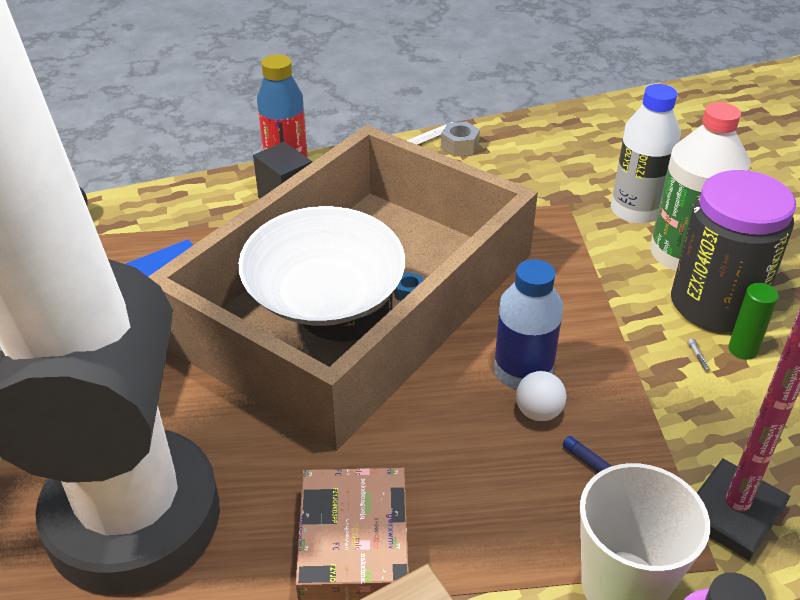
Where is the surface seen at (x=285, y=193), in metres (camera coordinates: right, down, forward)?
(-0.105, -0.098, 0.849)

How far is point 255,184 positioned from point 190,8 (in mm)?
1994

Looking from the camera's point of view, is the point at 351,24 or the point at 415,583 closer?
the point at 415,583

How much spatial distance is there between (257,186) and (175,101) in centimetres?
151.8

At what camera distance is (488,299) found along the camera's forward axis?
853 mm

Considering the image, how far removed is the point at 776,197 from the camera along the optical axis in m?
0.761

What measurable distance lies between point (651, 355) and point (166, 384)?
0.416m

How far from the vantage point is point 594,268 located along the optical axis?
88.6cm

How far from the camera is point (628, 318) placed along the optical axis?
32.88 inches

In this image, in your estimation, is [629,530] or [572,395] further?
[572,395]

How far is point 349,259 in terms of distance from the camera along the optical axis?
821 millimetres

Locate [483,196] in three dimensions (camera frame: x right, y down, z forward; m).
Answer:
(0.079, -0.098, 0.877)

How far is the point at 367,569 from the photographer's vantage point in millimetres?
613

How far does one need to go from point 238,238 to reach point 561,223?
332 mm

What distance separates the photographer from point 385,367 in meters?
0.733

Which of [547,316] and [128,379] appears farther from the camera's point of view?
[547,316]

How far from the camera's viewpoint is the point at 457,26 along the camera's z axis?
2.685 m
